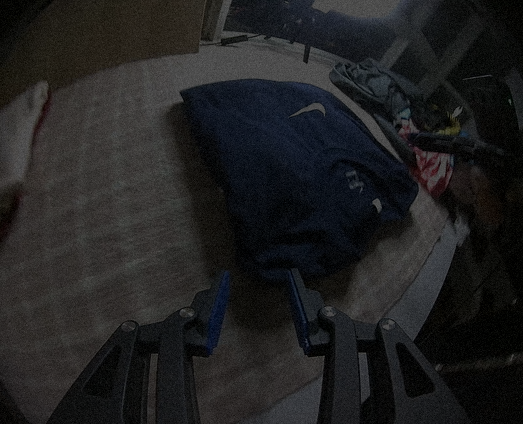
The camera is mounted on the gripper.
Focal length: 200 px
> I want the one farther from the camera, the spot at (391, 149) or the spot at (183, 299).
spot at (391, 149)
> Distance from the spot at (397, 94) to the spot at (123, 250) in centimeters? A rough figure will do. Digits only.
67
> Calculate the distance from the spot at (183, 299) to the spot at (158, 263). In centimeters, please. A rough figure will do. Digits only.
4
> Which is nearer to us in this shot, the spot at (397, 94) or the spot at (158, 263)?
spot at (158, 263)
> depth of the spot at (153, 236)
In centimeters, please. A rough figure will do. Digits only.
18
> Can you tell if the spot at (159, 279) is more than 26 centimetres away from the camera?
no
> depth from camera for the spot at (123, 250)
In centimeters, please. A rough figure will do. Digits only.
16
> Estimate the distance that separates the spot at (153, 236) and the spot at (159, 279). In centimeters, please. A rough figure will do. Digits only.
4
